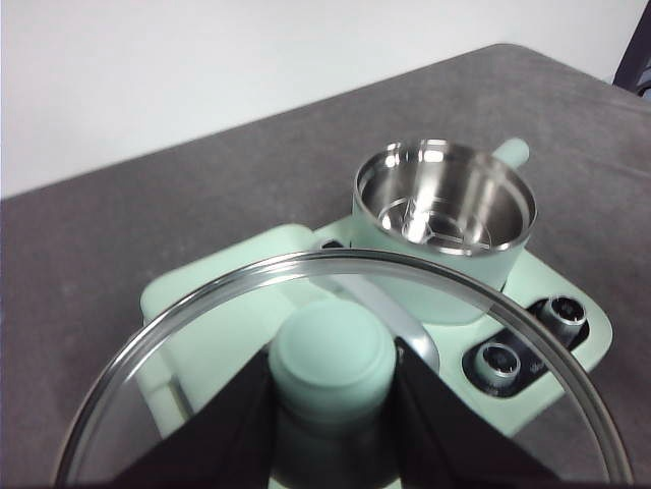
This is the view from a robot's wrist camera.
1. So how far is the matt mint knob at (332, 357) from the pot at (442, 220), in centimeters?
It's about 37.9 centimeters.
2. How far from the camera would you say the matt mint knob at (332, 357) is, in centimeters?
That's 10.5 centimeters.
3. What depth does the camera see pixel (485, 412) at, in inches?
Estimated at 13.8 inches.
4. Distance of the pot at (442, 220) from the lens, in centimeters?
Roughly 46.4 centimeters.
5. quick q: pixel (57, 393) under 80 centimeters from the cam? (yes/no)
yes
